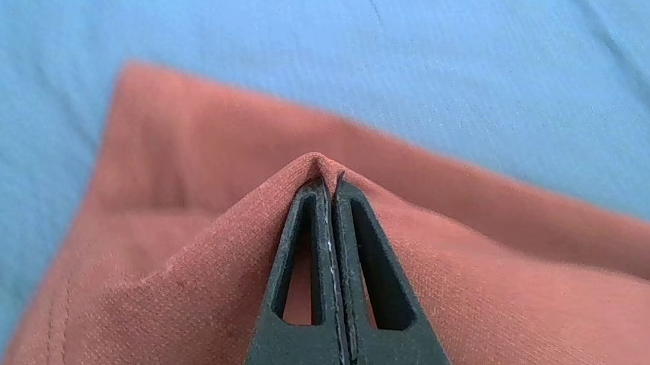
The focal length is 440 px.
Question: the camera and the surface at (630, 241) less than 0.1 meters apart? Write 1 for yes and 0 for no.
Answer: 0

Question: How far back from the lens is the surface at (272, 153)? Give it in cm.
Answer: approximately 21.9 centimeters

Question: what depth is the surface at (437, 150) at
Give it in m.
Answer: approximately 0.250 meters

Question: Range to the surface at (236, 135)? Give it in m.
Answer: approximately 0.220 meters

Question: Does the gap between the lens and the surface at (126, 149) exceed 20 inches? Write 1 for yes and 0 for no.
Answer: 0

